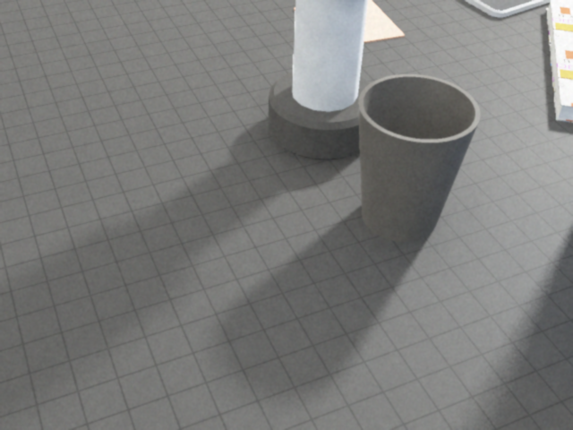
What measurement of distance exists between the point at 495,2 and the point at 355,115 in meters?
0.300

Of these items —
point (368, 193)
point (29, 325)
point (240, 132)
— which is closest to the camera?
point (29, 325)

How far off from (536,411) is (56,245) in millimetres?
314

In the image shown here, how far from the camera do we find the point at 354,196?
1.738 ft

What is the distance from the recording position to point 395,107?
49.1 centimetres

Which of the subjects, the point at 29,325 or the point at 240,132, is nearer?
the point at 29,325

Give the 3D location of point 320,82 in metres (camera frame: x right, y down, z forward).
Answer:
(0.025, -0.096, 0.532)

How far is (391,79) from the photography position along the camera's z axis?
0.478 m

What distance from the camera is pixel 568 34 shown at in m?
0.689

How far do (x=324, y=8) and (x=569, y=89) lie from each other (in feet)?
0.820

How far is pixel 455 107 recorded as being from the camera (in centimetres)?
47.5

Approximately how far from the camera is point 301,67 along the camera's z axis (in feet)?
1.751

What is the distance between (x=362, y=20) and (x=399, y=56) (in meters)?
0.178

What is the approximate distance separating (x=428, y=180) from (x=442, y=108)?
6.1 cm

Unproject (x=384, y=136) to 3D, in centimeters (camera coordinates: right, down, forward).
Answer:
(5.8, -4.7, 43.4)

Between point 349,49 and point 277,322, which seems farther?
point 349,49

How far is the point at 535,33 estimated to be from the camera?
72.1cm

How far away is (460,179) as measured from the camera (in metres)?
0.548

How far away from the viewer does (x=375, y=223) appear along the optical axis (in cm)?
49.4

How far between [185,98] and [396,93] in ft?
0.678

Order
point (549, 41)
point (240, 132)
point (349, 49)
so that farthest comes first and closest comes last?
point (549, 41) > point (240, 132) > point (349, 49)

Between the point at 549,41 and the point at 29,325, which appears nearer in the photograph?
the point at 29,325

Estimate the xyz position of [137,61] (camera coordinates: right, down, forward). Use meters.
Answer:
(-0.135, -0.139, 0.660)
